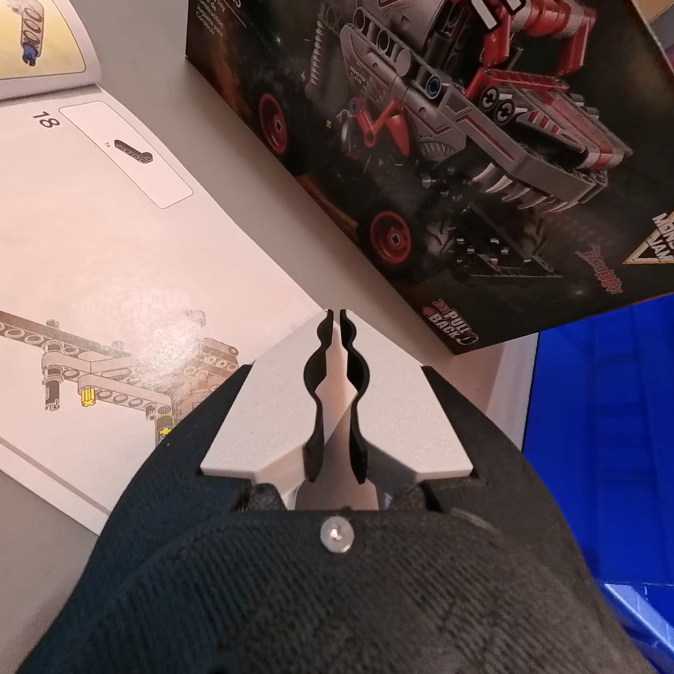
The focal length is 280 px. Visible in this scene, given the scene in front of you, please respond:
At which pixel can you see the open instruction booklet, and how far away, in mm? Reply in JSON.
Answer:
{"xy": [109, 255], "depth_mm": 117}

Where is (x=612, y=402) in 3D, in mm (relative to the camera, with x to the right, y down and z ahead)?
(188, 45, 193)

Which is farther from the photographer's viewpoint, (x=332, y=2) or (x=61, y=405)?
(x=332, y=2)

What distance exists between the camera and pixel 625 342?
0.215 meters

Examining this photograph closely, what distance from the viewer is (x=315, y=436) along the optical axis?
72mm

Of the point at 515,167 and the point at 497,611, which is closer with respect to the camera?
the point at 497,611

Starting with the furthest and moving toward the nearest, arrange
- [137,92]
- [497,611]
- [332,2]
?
[137,92]
[332,2]
[497,611]

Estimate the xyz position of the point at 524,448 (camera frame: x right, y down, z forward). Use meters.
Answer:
(0.148, 0.088, 0.223)

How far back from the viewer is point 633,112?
97 mm

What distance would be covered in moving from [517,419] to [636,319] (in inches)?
4.65

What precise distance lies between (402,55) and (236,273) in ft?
0.389

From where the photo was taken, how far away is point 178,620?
4.0cm

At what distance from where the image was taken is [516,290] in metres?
0.158

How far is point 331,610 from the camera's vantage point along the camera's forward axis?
0.041 metres

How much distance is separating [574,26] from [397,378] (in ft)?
0.422

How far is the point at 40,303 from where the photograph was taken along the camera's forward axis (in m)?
0.102

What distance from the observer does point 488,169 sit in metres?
0.128
